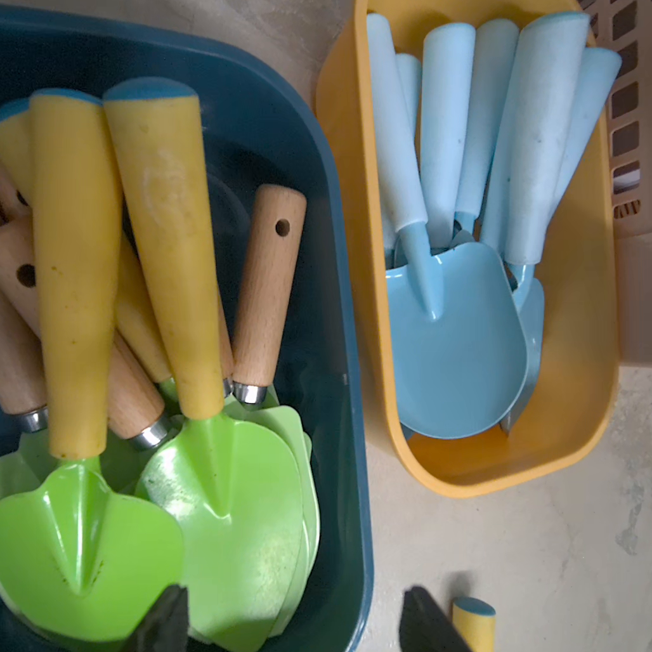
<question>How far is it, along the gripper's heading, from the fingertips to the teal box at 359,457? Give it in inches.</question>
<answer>3.1</answer>
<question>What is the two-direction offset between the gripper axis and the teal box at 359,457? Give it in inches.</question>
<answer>right: 0.9, down: 0.9</answer>
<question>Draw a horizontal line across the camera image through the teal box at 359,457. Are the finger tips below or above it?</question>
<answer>below</answer>
